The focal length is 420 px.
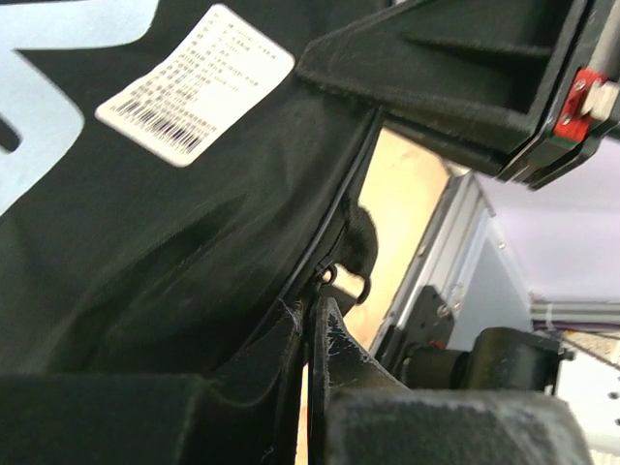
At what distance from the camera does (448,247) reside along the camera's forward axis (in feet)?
1.684

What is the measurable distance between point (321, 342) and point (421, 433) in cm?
7.0

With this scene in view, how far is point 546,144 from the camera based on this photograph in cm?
11.5

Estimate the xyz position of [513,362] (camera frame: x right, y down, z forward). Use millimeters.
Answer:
(165, 105, 322)

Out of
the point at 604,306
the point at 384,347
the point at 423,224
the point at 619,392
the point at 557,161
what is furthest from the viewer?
the point at 604,306

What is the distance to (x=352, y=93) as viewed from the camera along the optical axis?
14.3 centimetres

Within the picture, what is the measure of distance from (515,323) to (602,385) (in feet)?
1.159

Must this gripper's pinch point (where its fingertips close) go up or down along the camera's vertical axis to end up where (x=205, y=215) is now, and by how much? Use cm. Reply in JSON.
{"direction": "up", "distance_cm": 3.2}

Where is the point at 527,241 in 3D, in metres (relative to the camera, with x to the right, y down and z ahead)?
(0.329, 0.014, 0.605)

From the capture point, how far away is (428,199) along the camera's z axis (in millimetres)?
502

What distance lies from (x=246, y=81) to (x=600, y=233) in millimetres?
566

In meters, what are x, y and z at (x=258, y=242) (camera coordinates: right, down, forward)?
(-0.017, 0.003, 0.137)

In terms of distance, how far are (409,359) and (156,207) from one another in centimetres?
34.2

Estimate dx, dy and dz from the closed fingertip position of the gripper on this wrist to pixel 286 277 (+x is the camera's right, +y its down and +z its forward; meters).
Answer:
(-0.010, -0.012, -0.010)

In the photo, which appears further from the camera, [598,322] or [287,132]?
[598,322]

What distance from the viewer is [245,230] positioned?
13.7 centimetres

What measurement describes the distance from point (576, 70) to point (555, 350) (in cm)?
28.3

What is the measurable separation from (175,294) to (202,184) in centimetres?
3.6

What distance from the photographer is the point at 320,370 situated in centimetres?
8.3

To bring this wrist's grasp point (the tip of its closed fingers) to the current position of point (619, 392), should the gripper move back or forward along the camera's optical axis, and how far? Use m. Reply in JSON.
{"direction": "forward", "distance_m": 0.138}

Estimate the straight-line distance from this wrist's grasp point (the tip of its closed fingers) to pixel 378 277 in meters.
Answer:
0.283

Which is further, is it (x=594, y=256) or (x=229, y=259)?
(x=594, y=256)

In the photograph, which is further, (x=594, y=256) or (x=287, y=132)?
(x=594, y=256)

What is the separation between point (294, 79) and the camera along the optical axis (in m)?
0.153

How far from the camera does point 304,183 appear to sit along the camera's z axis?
144mm

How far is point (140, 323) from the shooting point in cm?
12.6

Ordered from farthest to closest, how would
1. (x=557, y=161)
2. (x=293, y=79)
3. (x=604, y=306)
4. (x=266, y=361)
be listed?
(x=604, y=306)
(x=293, y=79)
(x=557, y=161)
(x=266, y=361)
